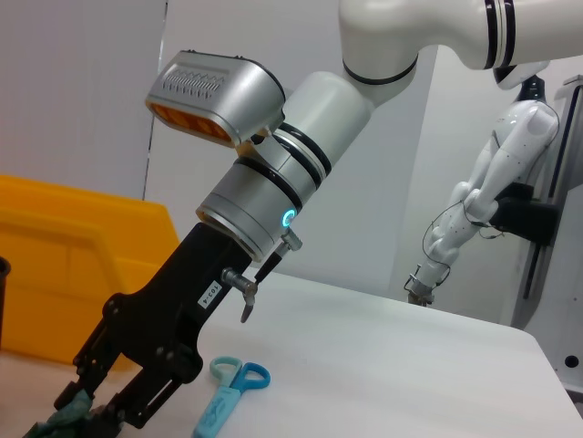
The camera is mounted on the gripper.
> Please verify whether the lens is less than 3 m from the spot at [497, 123]. Return a boolean.
true
> Range to the spot at [482, 235]?
2.50 m
> How far away from the viewer does the spot at [440, 96] sit?
2.44 m
> Is the spot at [436, 75] in front of the spot at [163, 213], as seen from the camera? Return a boolean.
false
> Find the distance between the spot at [290, 321] and the spot at [163, 213].
0.20 m
> 0.29 m — is the spot at [290, 321] closer than that to the camera? Return a boolean.
false
